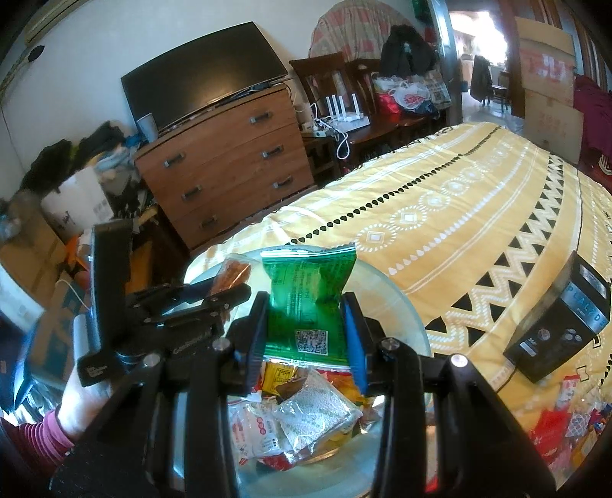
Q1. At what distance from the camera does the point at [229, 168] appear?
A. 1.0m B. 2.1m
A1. A. 1.0m

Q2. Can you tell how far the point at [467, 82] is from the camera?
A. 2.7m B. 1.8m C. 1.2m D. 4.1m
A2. A. 2.7m

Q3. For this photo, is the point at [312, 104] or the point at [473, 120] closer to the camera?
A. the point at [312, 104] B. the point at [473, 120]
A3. A. the point at [312, 104]

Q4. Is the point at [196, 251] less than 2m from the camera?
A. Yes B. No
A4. A. Yes

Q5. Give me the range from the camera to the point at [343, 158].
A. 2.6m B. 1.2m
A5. B. 1.2m

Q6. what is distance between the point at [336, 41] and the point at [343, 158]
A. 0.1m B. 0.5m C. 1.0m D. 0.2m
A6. C. 1.0m

